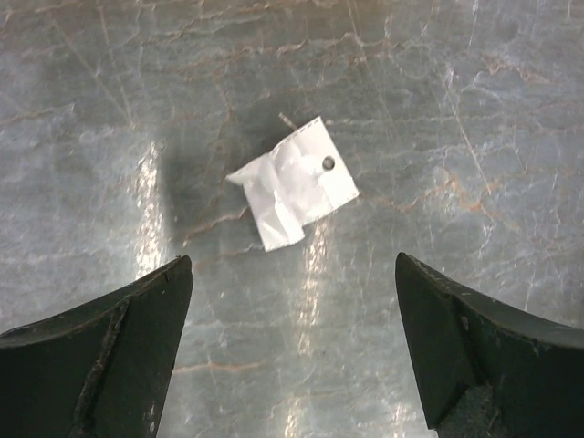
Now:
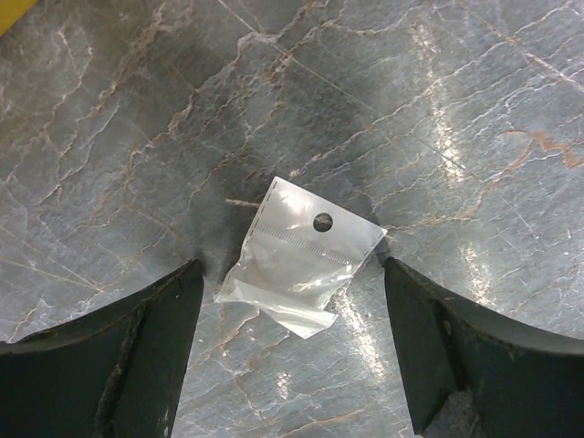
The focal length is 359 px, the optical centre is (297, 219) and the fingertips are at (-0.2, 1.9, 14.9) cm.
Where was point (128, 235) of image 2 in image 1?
[195, 96]
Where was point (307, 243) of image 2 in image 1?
[313, 171]
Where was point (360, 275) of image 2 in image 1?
[331, 218]
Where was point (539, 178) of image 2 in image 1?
[446, 206]
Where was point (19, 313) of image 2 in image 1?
[36, 104]
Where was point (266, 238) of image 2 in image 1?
[294, 150]
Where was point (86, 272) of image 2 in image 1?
[136, 104]
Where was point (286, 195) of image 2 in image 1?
[318, 132]
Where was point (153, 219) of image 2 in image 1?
[223, 96]
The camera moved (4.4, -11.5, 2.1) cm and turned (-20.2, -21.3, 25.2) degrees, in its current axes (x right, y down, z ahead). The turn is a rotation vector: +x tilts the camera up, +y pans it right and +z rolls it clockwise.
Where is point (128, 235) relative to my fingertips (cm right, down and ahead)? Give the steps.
Same point in image 1: (195, 96)
Lens distortion: small
With the camera's turn undone = (195, 96) rotated by (20.2, 21.3, -25.2) degrees = (245, -17)
Parallax in y = -17 − 235 = -252 px
Pixels from centre = -17 − 219 = -236 px
Depth = (focal length × move down − pixels from centre × move ahead) ÷ parallax = (359 × (-11.5) − (-236) × 2.1) ÷ (-252) = (-4128.5 − (-495.6)) ÷ (-252) = -3632.9 ÷ (-252) = 14.4 cm
Right of the camera = (x − centre x) × depth ÷ focal length = (128 − 297) × 14.4 ÷ 359 = -6.8 cm
Down from the camera = (y − centre y) × depth ÷ focal length = (235 − 219) × 14.4 ÷ 359 = 0.6 cm
From the fingertips = (right, down, depth) − fingertips = (-6.8, 0.6, 14.4) − (-0.2, 1.9, 14.9) = (-6.6, -1.3, -0.5) cm
Between the fingers? no
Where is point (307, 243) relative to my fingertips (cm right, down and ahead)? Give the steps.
Same point in image 1: (313, 171)
Lens distortion: small
With the camera's turn undone = (313, 171) rotated by (20.2, 21.3, -25.2) degrees = (404, -14)
Parallax in y = -14 − 243 = -257 px
Pixels from centre = -14 − 219 = -233 px
Depth = (focal length × move down − pixels from centre × move ahead) ÷ parallax = (359 × (-11.5) − (-233) × 2.1) ÷ (-257) = (-4128.5 − (-489.3)) ÷ (-257) = -3639.2 ÷ (-257) = 14.2 cm
Right of the camera = (x − centre x) × depth ÷ focal length = (307 − 297) × 14.2 ÷ 359 = 0.4 cm
Down from the camera = (y − centre y) × depth ÷ focal length = (243 − 219) × 14.2 ÷ 359 = 0.9 cm
From the fingertips = (right, down, depth) − fingertips = (0.4, 0.9, 14.2) − (-0.2, 1.9, 14.9) = (0.6, -1.0, -0.7) cm
Between the fingers? maybe
